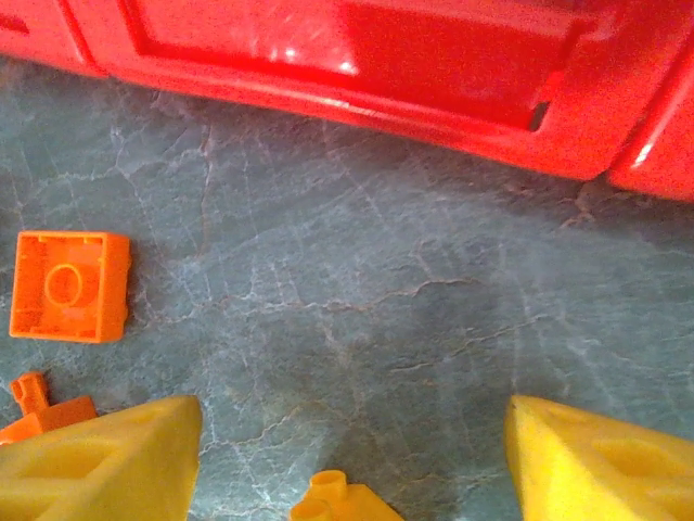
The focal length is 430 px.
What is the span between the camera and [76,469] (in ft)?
0.237

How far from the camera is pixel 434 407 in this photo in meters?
0.113

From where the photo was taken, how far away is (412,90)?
0.273 feet

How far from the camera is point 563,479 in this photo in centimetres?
6.9

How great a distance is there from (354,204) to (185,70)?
0.054 m

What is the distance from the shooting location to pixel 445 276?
0.115 metres

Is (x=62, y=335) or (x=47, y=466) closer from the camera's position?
(x=47, y=466)

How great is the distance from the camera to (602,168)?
3.07 inches

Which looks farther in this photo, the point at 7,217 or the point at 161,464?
the point at 7,217

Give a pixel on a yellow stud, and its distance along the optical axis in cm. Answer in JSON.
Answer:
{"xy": [331, 502], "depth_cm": 10.8}

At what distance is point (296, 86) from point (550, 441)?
85 mm

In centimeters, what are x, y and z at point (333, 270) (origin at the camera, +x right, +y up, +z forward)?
(-0.5, -0.4, 12.1)

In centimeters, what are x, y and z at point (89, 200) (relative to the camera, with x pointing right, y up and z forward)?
(-8.7, 1.9, 13.9)

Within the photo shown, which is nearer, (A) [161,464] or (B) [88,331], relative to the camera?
(A) [161,464]

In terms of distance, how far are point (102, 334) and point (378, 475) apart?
0.087 meters

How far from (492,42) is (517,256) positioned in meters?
0.057

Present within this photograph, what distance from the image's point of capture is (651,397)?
10.3 cm

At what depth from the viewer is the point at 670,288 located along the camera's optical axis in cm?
10.3
